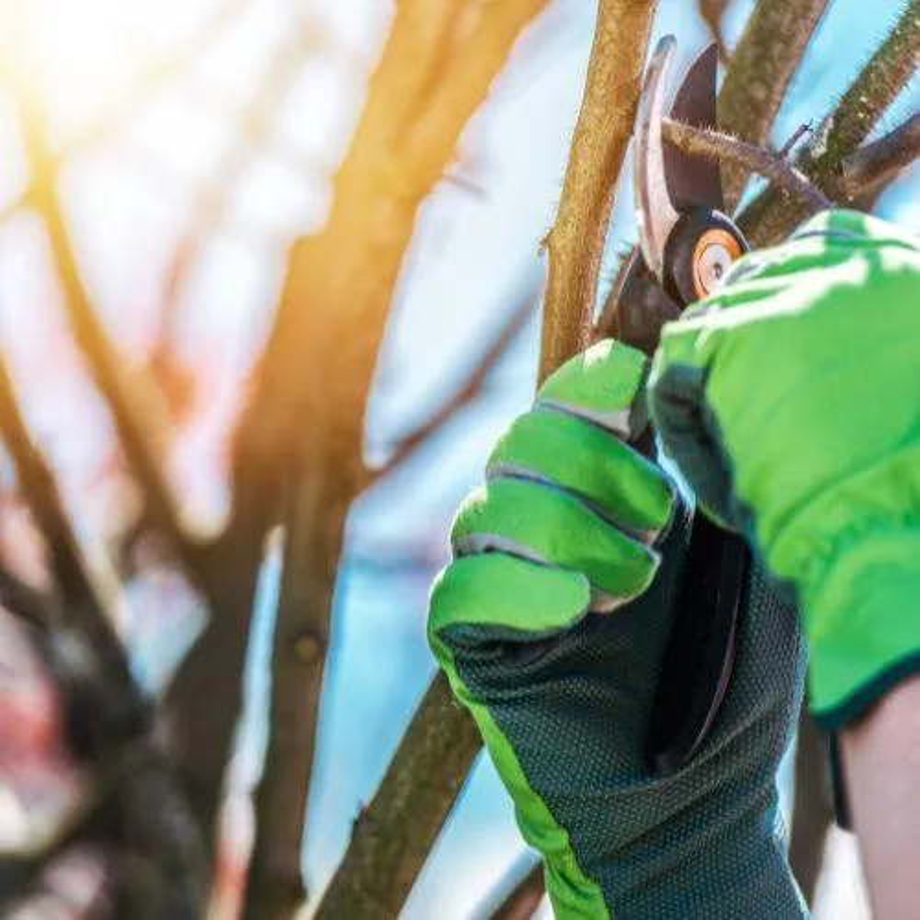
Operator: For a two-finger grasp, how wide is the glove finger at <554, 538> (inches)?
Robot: 0.7 inches
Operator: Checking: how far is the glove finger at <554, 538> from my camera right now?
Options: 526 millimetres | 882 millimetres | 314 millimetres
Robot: 526 millimetres
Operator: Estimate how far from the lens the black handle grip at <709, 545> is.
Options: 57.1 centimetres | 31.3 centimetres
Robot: 57.1 centimetres
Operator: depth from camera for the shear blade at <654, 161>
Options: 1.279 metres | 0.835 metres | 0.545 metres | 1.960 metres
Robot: 0.545 metres
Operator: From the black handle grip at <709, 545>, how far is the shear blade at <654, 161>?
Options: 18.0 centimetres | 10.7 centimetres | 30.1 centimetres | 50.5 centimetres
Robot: 10.7 centimetres
